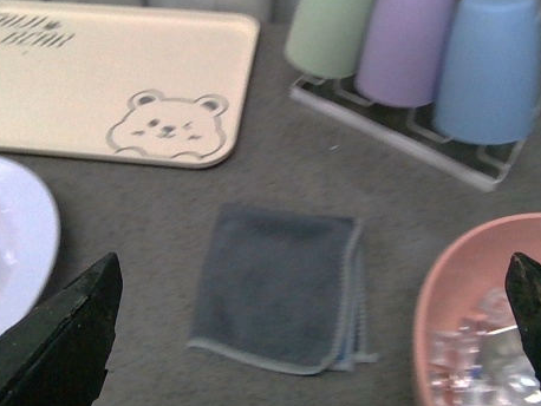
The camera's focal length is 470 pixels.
I'm about to grab the grey cloth. How wide is it? Report lengths in centimeters. Use a full sentence.
The width of the grey cloth is 12.4 centimeters.

How far into the scene is the grey cloth, counting from the camera? Report lengths in centimeters. Use a full sentence.
The depth of the grey cloth is 34.1 centimeters.

